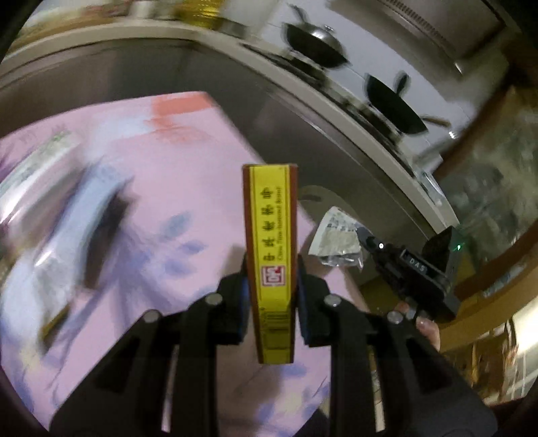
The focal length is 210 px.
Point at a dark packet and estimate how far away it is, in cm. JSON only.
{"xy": [104, 232], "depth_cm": 16.8}
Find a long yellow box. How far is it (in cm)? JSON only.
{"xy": [271, 235], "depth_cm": 8.6}
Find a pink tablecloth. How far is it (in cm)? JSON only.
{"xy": [161, 188], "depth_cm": 23.7}
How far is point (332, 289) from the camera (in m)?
0.29
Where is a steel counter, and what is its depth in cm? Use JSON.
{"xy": [303, 111], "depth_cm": 54.4}
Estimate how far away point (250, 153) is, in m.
0.37
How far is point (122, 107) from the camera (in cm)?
27.1
